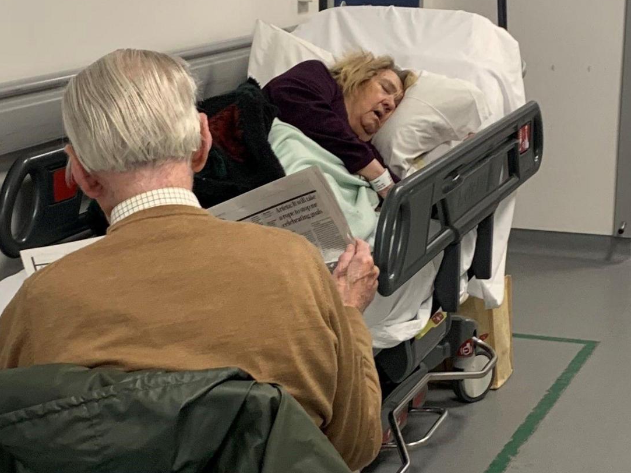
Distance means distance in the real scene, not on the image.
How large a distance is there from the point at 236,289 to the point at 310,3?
8.95 feet

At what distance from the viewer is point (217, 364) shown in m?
1.51

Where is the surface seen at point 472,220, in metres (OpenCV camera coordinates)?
(0.36, -0.04, 2.97)

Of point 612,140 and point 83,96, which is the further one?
point 612,140

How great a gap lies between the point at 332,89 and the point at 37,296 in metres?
1.79

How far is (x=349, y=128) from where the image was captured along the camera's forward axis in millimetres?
3239

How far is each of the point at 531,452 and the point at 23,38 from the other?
1.64 meters

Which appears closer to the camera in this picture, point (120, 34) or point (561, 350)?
point (120, 34)

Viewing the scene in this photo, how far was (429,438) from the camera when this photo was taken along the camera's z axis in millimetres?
3427

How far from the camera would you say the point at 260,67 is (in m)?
3.51

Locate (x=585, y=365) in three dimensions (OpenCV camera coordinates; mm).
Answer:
(837, 400, 3968)

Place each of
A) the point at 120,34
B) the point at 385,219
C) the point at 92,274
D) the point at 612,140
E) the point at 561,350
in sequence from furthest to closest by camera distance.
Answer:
the point at 612,140, the point at 561,350, the point at 120,34, the point at 385,219, the point at 92,274

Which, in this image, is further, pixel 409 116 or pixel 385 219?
pixel 409 116

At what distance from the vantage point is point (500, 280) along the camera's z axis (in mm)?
3438

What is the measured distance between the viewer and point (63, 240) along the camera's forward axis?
9.86 feet

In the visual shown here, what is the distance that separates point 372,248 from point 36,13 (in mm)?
934

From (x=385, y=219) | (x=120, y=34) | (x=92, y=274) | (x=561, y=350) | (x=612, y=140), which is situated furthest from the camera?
(x=612, y=140)

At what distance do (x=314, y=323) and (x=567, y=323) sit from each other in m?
2.94

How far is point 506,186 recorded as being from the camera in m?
3.21

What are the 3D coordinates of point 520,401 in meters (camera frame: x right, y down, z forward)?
(0.59, 0.48, 3.69)

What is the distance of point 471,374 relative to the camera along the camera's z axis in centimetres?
342

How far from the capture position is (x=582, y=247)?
207 inches

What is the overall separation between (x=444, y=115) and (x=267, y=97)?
456 mm
